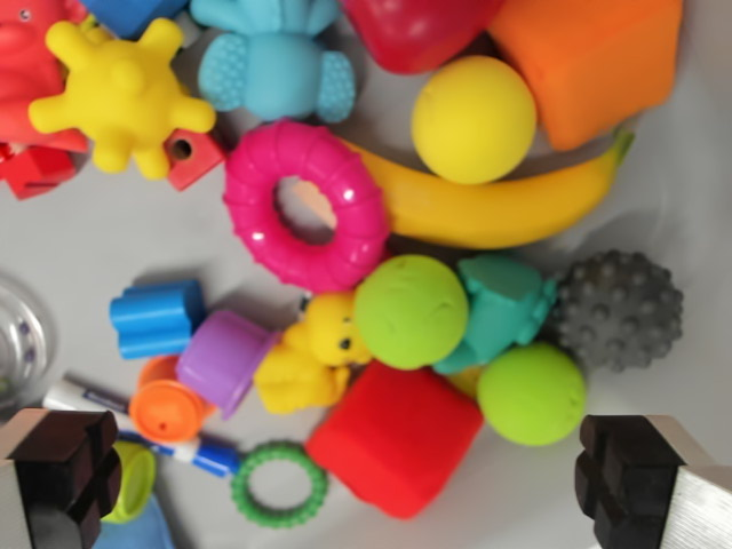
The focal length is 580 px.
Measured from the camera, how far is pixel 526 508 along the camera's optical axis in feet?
1.14

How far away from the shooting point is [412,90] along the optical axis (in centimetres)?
32.2

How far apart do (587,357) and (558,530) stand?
0.10 metres

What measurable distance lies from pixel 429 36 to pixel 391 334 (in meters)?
0.14

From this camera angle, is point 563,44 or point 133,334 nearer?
point 563,44

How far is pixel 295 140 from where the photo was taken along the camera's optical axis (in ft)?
0.90

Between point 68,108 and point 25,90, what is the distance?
0.04 m

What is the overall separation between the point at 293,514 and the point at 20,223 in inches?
9.82

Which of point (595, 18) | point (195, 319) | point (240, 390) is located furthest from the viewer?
point (195, 319)

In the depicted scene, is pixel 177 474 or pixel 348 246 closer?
pixel 348 246

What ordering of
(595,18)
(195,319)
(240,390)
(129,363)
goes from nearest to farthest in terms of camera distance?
(595,18)
(240,390)
(195,319)
(129,363)

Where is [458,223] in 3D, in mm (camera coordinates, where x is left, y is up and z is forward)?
(-43, 28, 307)

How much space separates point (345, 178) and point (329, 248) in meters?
0.05

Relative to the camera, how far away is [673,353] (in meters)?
0.34

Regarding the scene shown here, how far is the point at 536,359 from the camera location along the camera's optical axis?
1.079 ft

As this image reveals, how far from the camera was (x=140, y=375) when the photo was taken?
36.3 centimetres

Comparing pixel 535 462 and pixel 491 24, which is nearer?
pixel 491 24

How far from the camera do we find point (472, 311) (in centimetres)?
31.2

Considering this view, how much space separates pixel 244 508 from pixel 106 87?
27.4 cm

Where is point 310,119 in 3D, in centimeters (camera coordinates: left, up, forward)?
(3.5, 8.3, 31.0)

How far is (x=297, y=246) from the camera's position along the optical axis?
0.32 metres

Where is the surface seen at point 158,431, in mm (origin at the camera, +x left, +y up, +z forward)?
(128, -92, 344)

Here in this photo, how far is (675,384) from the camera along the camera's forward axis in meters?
0.33
